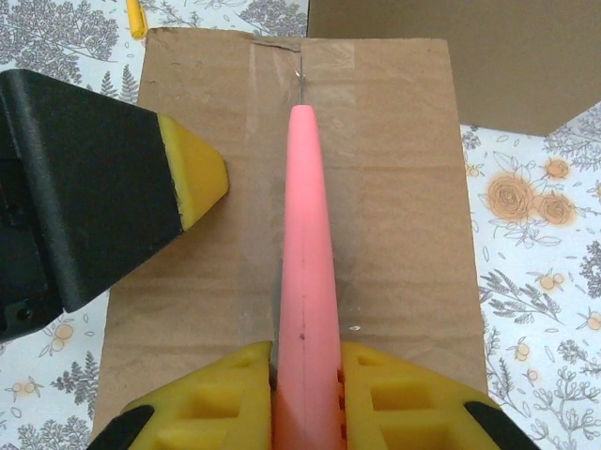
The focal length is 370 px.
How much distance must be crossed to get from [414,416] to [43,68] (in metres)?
0.411

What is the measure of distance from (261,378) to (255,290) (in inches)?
2.25

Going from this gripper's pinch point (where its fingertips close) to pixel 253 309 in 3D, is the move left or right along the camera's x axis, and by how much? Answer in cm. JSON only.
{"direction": "left", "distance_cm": 1.9}

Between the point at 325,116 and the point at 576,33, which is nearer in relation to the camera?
the point at 325,116

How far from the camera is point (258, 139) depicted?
0.469ft

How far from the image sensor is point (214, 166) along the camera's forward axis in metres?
0.130

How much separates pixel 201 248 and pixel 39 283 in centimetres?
5.0

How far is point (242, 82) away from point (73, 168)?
0.268ft

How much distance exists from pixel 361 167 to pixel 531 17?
162 mm

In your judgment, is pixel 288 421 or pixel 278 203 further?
pixel 278 203

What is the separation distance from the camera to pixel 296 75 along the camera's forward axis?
15.2cm

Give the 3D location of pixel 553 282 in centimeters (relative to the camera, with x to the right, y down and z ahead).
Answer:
(21.1, 4.9, 30.6)

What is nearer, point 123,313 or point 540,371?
point 123,313

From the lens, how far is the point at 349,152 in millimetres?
145

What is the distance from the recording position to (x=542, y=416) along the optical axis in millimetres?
280

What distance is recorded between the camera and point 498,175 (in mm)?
328

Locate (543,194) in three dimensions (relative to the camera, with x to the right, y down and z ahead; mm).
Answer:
(215, -27, 325)

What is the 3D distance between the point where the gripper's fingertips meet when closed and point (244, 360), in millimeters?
19

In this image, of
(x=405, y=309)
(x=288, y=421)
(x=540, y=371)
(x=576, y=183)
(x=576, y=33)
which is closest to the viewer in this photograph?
(x=288, y=421)

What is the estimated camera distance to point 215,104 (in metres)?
0.147

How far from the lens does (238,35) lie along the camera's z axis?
0.511 feet

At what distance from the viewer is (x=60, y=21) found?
34.4 cm

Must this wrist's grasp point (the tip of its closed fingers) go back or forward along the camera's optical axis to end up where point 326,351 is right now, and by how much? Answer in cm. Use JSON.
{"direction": "back", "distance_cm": 2.0}

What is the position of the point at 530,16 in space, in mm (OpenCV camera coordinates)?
(132, -121, 210)

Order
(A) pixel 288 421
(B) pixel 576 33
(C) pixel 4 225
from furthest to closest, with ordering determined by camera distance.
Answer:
1. (B) pixel 576 33
2. (C) pixel 4 225
3. (A) pixel 288 421

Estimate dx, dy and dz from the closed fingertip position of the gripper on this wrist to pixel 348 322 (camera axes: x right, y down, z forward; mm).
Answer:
(15, -1, 36)

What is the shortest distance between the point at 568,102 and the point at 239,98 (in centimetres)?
27.6
